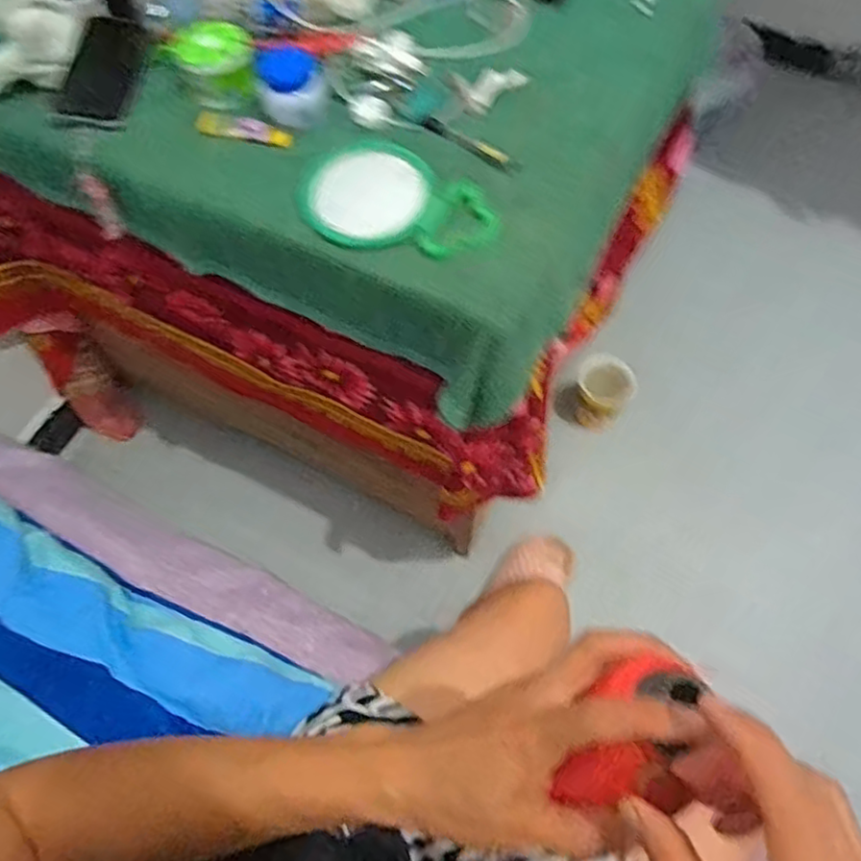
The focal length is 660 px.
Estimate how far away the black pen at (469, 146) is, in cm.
61.1
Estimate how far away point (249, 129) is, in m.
0.629
